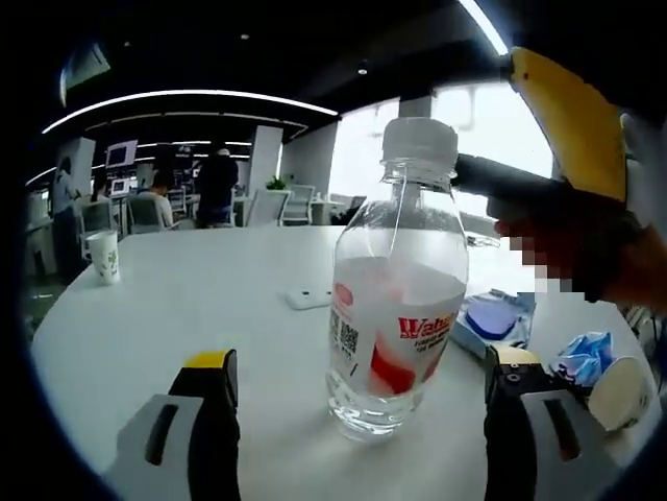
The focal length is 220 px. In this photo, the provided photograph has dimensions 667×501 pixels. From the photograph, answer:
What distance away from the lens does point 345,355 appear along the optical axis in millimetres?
88

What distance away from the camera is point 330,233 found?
0.801 m

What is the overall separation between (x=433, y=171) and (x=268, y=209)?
199.4cm

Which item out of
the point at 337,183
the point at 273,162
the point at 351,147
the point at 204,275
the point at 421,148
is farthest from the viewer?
the point at 273,162

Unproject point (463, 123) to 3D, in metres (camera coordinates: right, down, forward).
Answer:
(1.352, -1.662, 2.155)

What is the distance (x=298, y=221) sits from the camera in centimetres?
312.5

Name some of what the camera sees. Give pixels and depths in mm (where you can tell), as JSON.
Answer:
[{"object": "white round table", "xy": [156, 313]}, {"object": "blue packet", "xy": [488, 315], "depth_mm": 265}, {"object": "clear water bottle", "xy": [394, 313]}, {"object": "crumpled blue wrapper", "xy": [584, 350]}, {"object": "paper cup", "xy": [104, 256]}, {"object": "tipped cup", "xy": [620, 391]}]

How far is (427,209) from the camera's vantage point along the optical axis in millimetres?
75

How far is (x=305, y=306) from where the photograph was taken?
0.274m

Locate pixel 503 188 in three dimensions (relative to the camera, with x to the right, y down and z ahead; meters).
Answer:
(0.098, -0.045, 0.117)

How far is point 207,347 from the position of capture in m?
0.164

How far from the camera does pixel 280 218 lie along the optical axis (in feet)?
6.819

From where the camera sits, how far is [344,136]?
398.8cm

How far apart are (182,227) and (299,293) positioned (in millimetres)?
2208

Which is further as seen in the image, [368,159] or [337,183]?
[337,183]

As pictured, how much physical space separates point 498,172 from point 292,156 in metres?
6.298

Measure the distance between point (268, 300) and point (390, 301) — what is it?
0.799ft

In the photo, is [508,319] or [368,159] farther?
[368,159]
